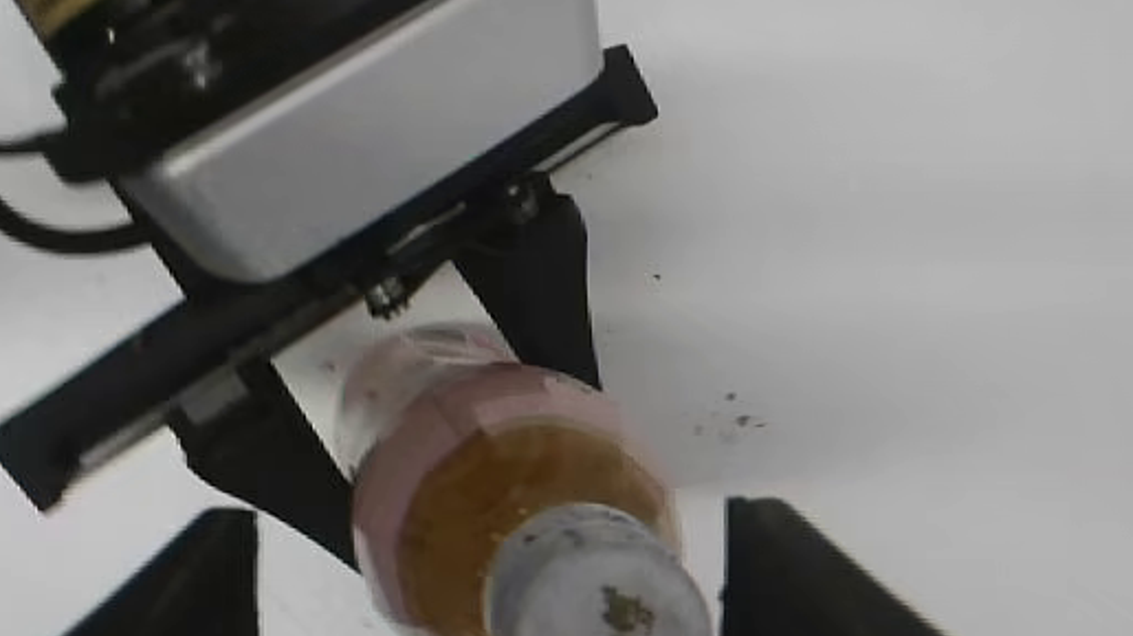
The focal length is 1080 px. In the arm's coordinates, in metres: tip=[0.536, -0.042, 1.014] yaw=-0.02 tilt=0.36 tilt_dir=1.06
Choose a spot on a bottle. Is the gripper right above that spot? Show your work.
Bottle: pixel (515, 533)
Going straight down, the gripper lands at: (420, 459)
Error right in the picture ≈ 0.011 m
Error up in the picture ≈ -0.006 m
Picture right, in the arm's axes = (cos(yaw), sin(yaw)) = (cos(-0.02), sin(-0.02)) = (1.000, -0.020)
Picture up, in the arm's axes = (-sin(yaw), cos(yaw)) = (0.020, 1.000)
Move = error right × picture right + error up × picture up = 0.011 × (1.000, -0.020) + (-0.006) × (0.020, 1.000) = (0.011, -0.006) m
Target = tip + move = (0.536, -0.042) + (0.011, -0.006) = (0.547, -0.048) m
Length of the move = √(0.011² + (-0.006)²) = 0.013 m
Lined up (within 0.02 m)? 0.013 < 0.02, so yes
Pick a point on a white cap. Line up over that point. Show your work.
White cap: pixel (599, 619)
Going straight down, the gripper lands at: (420, 459)
Error right in the picture ≈ 0.018 m
Error up in the picture ≈ -0.013 m
Picture right, in the arm's axes = (cos(yaw), sin(yaw)) = (cos(-0.02), sin(-0.02)) = (1.000, -0.020)
Picture up, in the arm's axes = (-sin(yaw), cos(yaw)) = (0.020, 1.000)
Move = error right × picture right + error up × picture up = 0.018 × (1.000, -0.020) + (-0.013) × (0.020, 1.000) = (0.018, -0.013) m
Target = tip + move = (0.536, -0.042) + (0.018, -0.013) = (0.554, -0.055) m
Length of the move = √(0.018² + (-0.013)²) = 0.022 m
Lined up before the move (within 0.02 m)? 0.022 ≥ 0.02, so no
